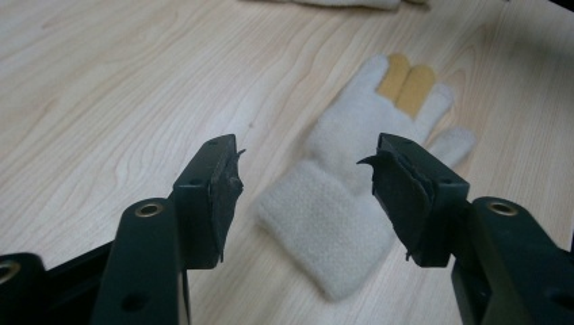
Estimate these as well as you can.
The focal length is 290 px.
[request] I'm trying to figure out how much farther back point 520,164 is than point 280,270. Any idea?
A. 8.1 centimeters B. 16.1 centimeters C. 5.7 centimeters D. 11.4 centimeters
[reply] C.
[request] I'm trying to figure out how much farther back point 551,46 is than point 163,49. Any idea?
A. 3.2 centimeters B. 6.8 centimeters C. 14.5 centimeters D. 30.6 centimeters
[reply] B.
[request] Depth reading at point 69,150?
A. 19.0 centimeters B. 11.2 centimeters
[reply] A.
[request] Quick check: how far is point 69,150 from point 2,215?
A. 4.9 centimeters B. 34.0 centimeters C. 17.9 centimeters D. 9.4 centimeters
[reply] A.
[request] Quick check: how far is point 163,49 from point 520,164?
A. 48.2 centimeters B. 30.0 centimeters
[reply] B.
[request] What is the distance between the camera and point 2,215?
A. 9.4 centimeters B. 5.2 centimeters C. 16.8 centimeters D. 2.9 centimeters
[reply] C.
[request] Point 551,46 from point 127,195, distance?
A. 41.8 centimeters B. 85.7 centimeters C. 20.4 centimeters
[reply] A.
